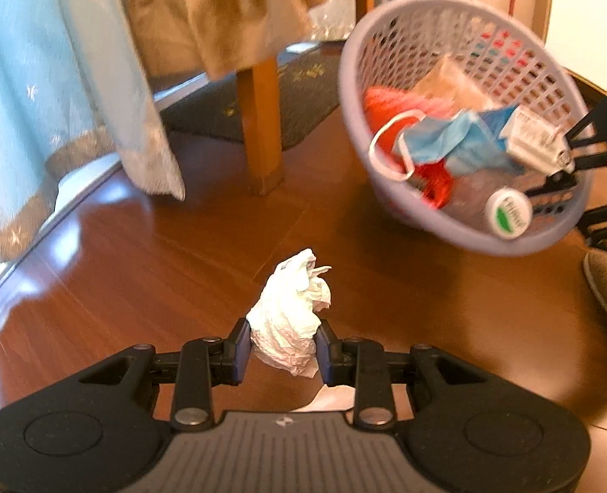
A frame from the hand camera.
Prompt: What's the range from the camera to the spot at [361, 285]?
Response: I'd estimate 0.339 m.

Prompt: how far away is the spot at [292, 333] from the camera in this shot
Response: Somewhere near 0.143 m.

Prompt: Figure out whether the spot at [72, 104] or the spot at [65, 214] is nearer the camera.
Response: The spot at [72, 104] is the nearer one.

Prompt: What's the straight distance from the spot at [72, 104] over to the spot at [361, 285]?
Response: Estimated: 0.507 m.

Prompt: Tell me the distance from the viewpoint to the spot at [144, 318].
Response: The depth is 0.312 m.

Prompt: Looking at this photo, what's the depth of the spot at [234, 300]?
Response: The camera is 0.329 m from the spot at [234, 300].

